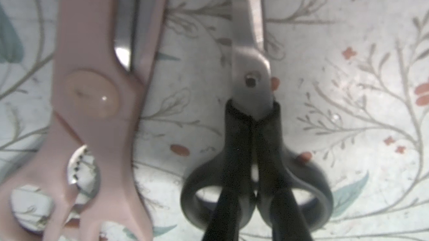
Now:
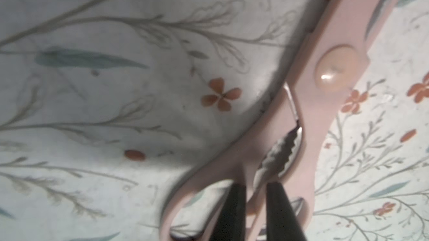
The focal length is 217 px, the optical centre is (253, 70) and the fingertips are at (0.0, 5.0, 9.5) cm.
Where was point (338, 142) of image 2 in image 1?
[417, 145]
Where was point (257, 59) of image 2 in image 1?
[292, 41]
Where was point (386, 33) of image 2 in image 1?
out of view
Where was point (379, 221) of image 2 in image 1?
out of view
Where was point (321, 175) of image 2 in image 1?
[395, 187]
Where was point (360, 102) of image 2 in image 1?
out of view
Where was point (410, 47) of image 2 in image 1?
out of view
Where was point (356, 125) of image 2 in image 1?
out of view
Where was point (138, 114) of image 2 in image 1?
[177, 108]
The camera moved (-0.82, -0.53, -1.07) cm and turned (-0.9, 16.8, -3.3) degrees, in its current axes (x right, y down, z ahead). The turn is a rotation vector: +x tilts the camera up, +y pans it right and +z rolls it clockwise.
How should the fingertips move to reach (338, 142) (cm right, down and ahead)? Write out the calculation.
Same point in image 1: (417, 145)
Lens distortion: small
Without the rotation = (417, 145) rotated by (0.9, -16.8, 3.3) degrees = (329, 137)
Shift in x = 329 - 338 = -9 px, too small to triangulate
Depth ≈ 10.6 cm
Right of the camera ≈ 4.2 cm
Down from the camera ≈ 3.3 cm
Offset = (right, down, depth) - fingertips = (4.2, 3.3, 10.6) - (0.0, 5.0, 9.5) = (4.2, -1.7, 1.1) cm
Would the fingertips close on that exact spot? no
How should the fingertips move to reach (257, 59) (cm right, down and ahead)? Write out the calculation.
Same point in image 1: (292, 41)
Lens distortion: small
Without the rotation = (292, 41) rotated by (0.9, -16.8, 3.3) degrees = (230, 38)
Shift in x = 230 - 257 = -27 px
Pixels from centre = 230 - 253 = -23 px
Depth = (focal length · move right - pixels from centre · move ahead) / shift = (217 · (-0.82) - (-23) · (-1.07)) / (-27) = (-177.94 - 24.61) / (-27) = -202.55 / (-27) = 7.5 cm
Right of the camera = (x - centre x) · depth / focal length = (257 - 253) · 7.5 / 217 = 0.1 cm
Down from the camera = (y - centre y) · depth / focal length = (59 - 70) · 7.5 / 217 = -0.4 cm
Offset = (right, down, depth) - fingertips = (0.1, -0.4, 7.5) - (0.0, 5.0, 9.5) = (0.1, -5.4, -2.0) cm
Would the fingertips close on that exact spot? no
